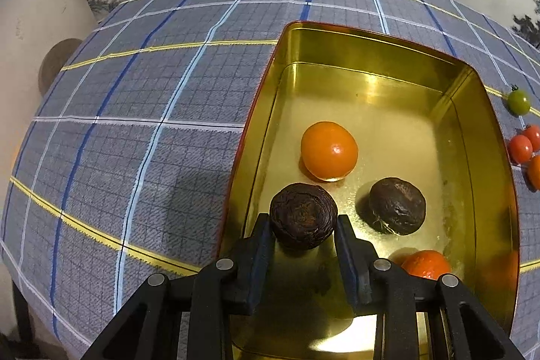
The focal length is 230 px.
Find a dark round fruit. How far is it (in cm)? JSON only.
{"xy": [304, 213], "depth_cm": 10.9}
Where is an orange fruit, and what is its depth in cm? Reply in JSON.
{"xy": [329, 148], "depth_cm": 13.3}
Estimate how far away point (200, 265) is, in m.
0.128
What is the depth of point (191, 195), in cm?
14.9
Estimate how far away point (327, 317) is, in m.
0.117
